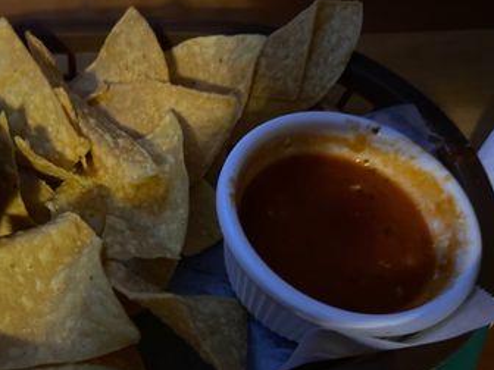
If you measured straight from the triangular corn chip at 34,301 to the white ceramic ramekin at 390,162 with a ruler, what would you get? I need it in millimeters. 124 mm
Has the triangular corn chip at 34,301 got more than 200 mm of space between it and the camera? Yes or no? Yes
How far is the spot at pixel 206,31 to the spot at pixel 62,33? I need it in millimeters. 54 mm
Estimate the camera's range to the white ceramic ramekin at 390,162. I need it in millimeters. 347 mm
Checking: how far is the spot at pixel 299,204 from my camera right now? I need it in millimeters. 339 mm
